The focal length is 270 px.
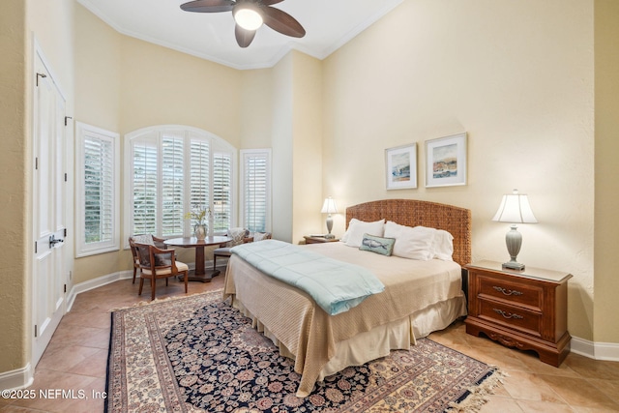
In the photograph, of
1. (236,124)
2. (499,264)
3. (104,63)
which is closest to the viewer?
(499,264)

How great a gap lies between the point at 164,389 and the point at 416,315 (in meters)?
2.17

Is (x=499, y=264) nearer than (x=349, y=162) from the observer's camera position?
Yes

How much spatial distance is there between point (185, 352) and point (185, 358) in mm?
99

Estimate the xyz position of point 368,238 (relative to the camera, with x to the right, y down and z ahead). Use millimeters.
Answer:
(809, 434, 3682)

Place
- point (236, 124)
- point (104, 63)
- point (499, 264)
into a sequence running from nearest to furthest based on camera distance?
point (499, 264) → point (104, 63) → point (236, 124)

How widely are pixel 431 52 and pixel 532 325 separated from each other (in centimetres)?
329

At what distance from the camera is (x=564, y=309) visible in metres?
2.40

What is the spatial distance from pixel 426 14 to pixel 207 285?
16.5 ft

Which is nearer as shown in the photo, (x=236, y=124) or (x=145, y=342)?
(x=145, y=342)

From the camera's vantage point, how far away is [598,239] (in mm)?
2326

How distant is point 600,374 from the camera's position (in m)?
2.10

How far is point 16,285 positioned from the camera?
1.91 metres

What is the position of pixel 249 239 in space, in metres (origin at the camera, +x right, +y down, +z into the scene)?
(-1.13, 0.61, 5.05)

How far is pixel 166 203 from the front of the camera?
5.02 metres

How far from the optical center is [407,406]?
1.76 m

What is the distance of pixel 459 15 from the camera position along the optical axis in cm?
324

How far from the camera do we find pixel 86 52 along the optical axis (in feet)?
13.4

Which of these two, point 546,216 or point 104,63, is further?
point 104,63

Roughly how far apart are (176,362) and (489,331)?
112 inches

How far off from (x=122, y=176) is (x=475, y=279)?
17.7 ft

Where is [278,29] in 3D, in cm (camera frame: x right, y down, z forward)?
(-38, -212, 325)

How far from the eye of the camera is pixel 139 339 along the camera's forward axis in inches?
104
